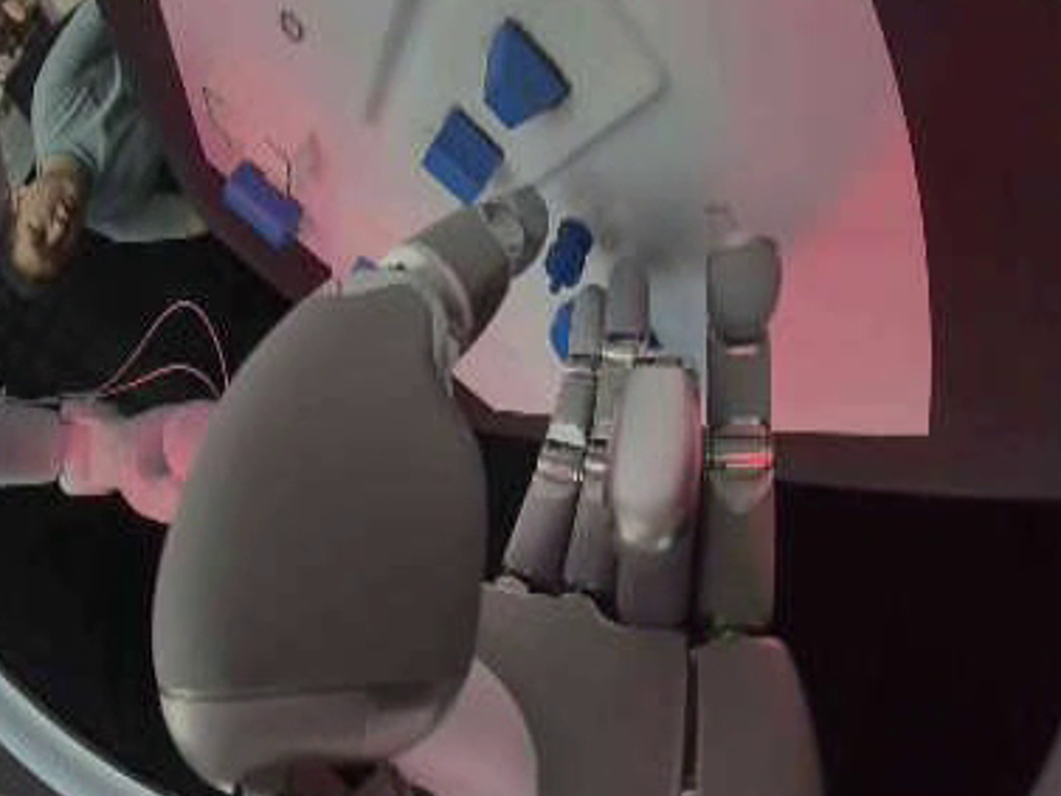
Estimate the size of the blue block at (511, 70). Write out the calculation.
Real size: about 2.0 cm
Edges: (490, 43), (543, 112)
Apparent size = sqrt((543 - 490)^2 + (112 - 43)^2) = 87 px
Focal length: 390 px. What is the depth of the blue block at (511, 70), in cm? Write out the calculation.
Depth = focal length * real size / apparent size = 390 * 2.0 / 87 = 9.0 cm
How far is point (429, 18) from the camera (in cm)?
9.9
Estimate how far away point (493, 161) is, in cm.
12.1
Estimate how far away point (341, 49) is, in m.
0.118
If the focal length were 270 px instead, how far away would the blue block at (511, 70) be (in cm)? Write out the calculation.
Depth = focal length * real size / apparent size = 270 * 2.0 / 87 = 6.2 cm
